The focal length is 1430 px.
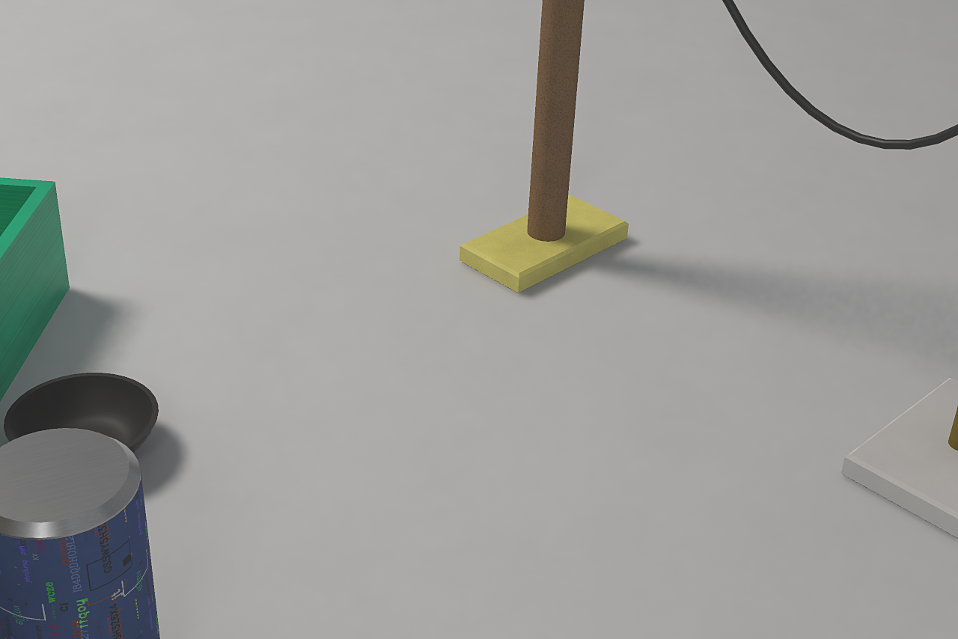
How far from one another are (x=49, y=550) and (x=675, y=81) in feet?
2.636

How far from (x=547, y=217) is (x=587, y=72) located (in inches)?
12.75

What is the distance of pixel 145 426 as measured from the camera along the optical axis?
0.757m

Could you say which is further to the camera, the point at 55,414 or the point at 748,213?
the point at 748,213

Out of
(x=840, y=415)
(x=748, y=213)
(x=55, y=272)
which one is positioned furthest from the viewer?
(x=748, y=213)

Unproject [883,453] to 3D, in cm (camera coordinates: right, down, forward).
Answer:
(21.6, 7.2, 76.2)

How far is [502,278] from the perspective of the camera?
91.5 centimetres

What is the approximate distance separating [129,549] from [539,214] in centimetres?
44.1

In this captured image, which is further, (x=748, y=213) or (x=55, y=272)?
(x=748, y=213)

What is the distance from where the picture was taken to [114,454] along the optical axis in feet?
1.859

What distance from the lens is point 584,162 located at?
1.072m

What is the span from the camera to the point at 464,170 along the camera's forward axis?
1.054 m

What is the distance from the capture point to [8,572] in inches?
21.34

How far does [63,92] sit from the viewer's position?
114.0 centimetres

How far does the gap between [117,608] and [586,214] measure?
498 millimetres

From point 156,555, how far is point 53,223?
0.258m

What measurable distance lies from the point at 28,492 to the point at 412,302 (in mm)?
384

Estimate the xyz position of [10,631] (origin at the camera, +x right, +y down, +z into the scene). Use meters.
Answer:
(-0.185, 0.123, 0.562)

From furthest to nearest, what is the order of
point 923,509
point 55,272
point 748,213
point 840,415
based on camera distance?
point 748,213
point 55,272
point 840,415
point 923,509

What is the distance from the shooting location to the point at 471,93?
117.0cm

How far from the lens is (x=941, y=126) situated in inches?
45.36

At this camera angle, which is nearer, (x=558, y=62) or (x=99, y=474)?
(x=99, y=474)

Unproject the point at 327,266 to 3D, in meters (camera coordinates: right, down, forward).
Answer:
(-0.099, -0.034, 0.930)
